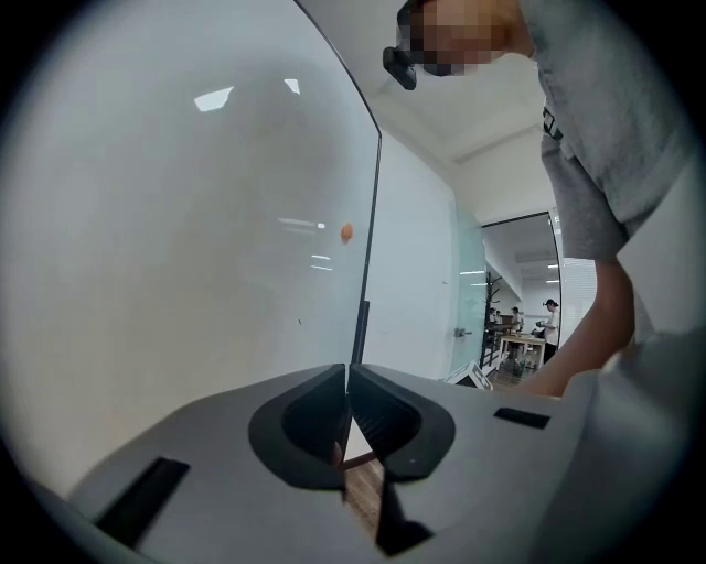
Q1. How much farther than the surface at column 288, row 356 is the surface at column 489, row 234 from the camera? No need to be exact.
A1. approx. 1.75 meters

